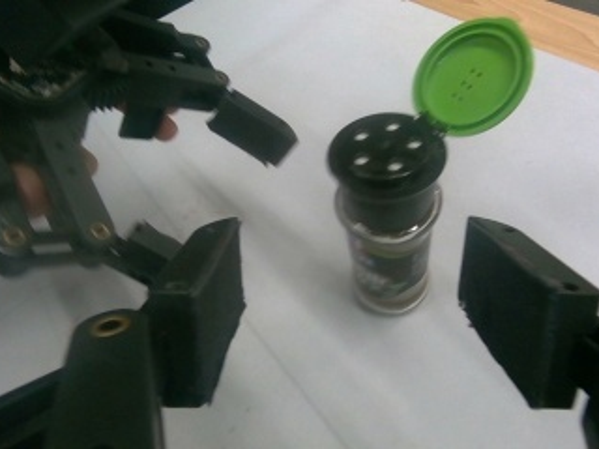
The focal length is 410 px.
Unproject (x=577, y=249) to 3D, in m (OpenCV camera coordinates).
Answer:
(0.148, 0.013, 0.210)

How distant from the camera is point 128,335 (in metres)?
0.065

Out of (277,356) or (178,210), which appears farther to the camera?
(178,210)

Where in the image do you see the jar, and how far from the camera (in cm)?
(388, 244), 15.2 cm

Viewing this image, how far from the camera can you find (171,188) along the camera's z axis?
0.299m

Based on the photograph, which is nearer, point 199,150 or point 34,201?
point 34,201

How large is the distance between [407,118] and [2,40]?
126 millimetres

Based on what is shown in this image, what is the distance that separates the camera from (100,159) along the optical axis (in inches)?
13.15

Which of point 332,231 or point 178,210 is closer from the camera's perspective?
point 332,231

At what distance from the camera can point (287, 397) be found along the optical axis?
199 millimetres

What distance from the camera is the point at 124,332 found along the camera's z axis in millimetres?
66

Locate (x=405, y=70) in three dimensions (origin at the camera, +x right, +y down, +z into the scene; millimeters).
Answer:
(84, -122, 318)

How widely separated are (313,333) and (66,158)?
0.460ft

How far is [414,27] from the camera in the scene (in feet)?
1.134

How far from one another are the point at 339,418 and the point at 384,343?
42 millimetres

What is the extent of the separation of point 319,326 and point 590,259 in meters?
0.147

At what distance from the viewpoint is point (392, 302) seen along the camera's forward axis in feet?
0.653

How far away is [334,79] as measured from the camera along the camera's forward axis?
12.97 inches
